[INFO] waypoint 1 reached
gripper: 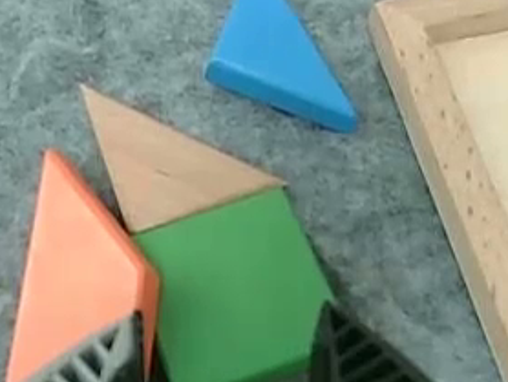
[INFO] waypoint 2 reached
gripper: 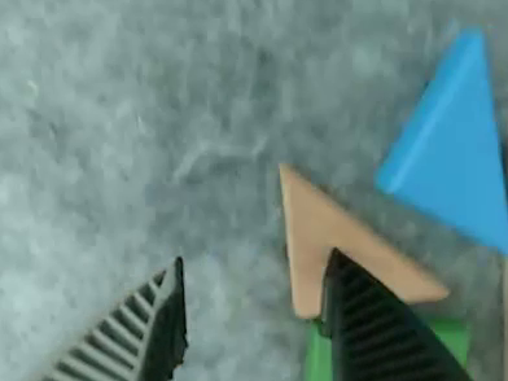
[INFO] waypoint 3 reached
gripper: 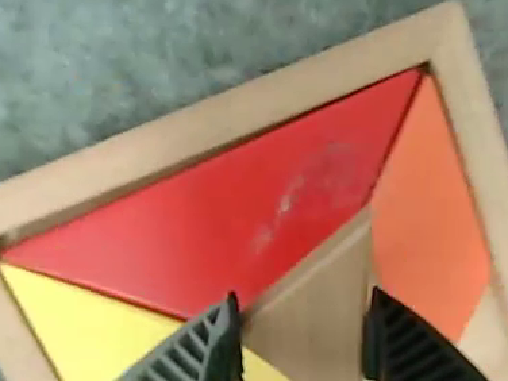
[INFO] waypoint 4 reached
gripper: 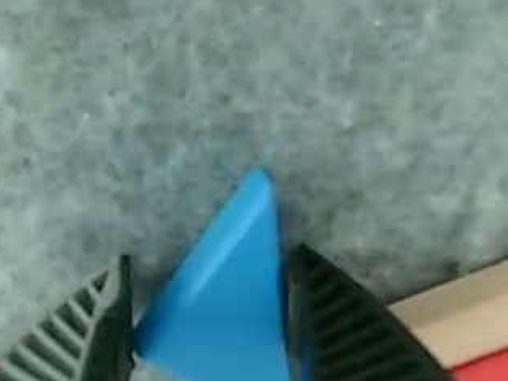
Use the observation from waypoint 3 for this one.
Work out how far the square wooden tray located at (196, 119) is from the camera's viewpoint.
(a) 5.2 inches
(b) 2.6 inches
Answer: (a)
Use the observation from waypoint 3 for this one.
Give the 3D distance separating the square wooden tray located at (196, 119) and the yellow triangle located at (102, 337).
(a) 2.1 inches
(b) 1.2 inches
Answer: (a)
